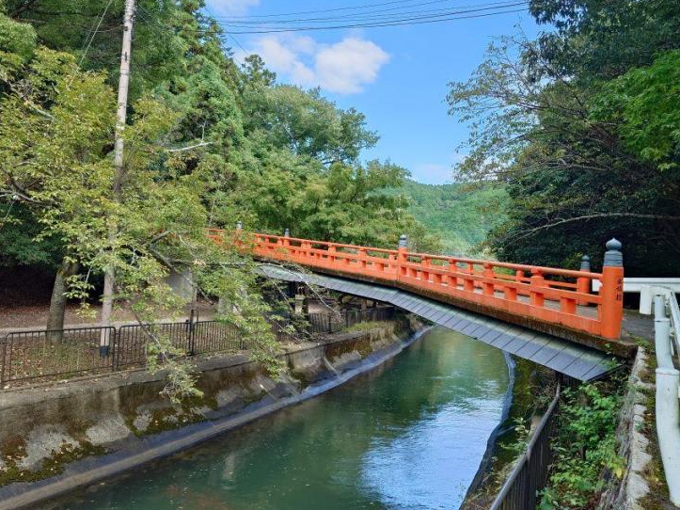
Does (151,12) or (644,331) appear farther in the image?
(151,12)

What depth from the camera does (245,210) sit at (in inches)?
503

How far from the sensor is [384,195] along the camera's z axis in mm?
24460

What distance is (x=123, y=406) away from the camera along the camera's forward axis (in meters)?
10.6

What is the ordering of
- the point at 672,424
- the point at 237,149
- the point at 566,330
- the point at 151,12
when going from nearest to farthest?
the point at 672,424
the point at 566,330
the point at 151,12
the point at 237,149

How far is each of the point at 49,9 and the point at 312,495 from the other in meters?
15.0

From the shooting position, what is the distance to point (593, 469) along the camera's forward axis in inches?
205

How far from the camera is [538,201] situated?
1676cm

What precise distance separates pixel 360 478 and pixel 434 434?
368cm

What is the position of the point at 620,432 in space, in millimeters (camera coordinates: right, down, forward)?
(2829, 1791, 5062)

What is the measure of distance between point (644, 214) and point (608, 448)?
12233 millimetres

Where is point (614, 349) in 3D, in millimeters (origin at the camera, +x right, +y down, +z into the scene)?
(3919, 1347, 7127)

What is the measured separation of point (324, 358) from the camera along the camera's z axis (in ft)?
64.3

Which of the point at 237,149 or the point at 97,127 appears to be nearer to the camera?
the point at 97,127

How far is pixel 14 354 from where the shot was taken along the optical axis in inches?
417

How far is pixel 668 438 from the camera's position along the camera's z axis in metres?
2.92

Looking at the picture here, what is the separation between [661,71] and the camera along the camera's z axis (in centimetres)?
887

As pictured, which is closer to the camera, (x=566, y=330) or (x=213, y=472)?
(x=566, y=330)

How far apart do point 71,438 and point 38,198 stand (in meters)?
4.75

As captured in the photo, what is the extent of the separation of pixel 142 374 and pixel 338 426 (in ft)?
18.6

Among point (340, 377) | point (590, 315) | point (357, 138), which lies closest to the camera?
point (590, 315)

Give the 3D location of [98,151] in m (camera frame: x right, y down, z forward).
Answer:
(-5.68, -2.42, 11.07)

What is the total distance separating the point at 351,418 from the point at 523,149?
10.3m
